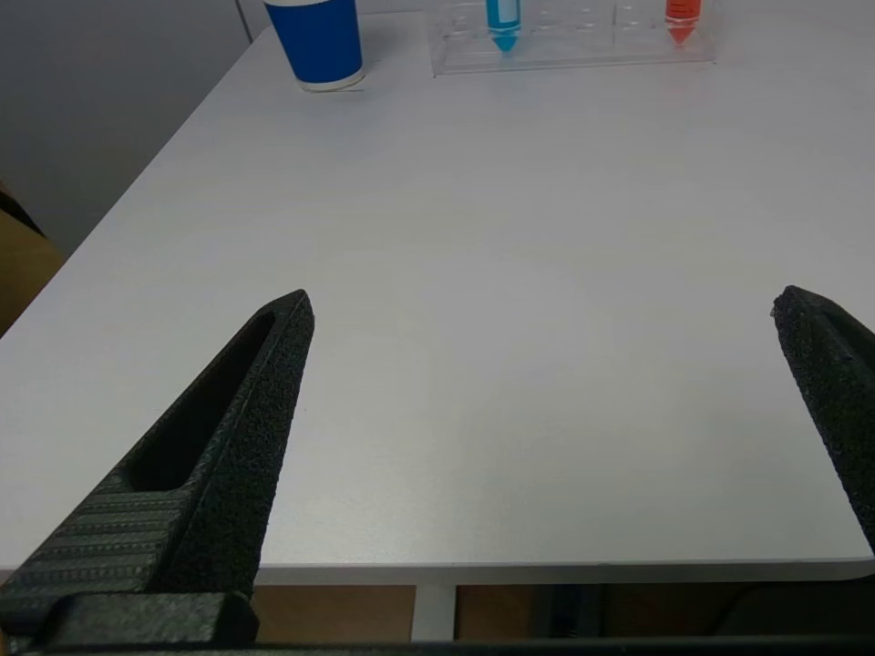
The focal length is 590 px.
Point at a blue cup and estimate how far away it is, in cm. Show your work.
Pixel: (317, 30)
Opposite edges: (283, 47), (359, 38)
Size in the image = sqrt((359 - 283)^2 + (47 - 38)^2) = 77 px
Real size ≈ 6.2 cm
Distance = focal length * real size / size in the image = 590 * 6.2 / 77 = 47.5 cm
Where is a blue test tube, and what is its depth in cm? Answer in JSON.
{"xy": [504, 30], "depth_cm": 50.8}
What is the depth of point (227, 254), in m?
0.360
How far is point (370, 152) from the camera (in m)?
0.432
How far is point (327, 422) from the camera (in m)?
0.266
